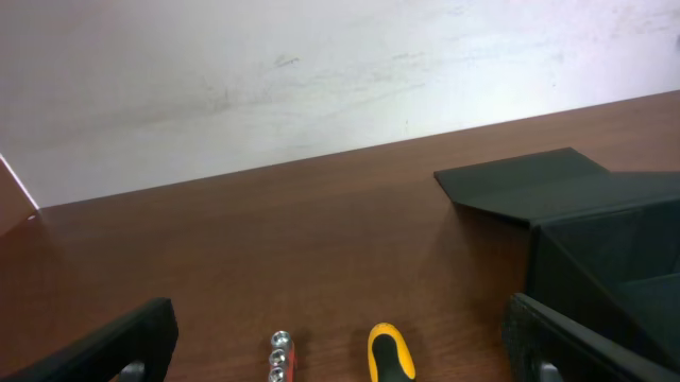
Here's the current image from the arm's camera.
What is the depth value of point (307, 156) in cm? -> About 63.2 cm.
For this image, determine the depth of point (531, 57). Answer in cm. -> About 57.9 cm.
Relative to the camera, is point (201, 281) farther off than point (17, 134)? Write 1 for yes and 0 for no. -> 0
is the camera less than 10 cm away from point (425, 261)
Write 1 for yes and 0 for no. -> 0
Camera distance of point (148, 197) in cm? -> About 59.5 cm.
